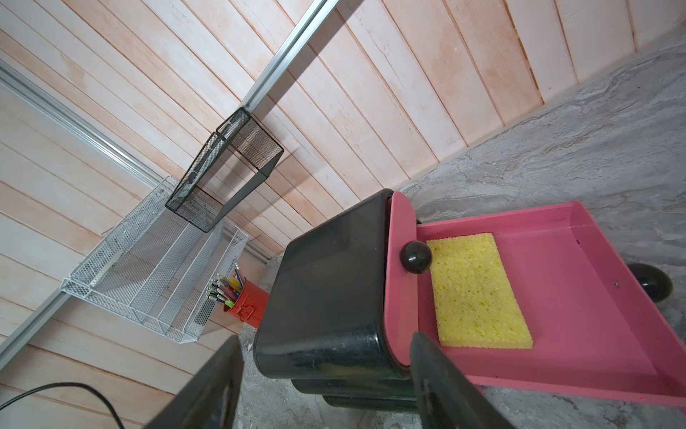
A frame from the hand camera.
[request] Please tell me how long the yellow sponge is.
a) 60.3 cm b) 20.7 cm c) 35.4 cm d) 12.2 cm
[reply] d
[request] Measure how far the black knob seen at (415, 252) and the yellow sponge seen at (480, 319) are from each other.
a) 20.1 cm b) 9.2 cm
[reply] b
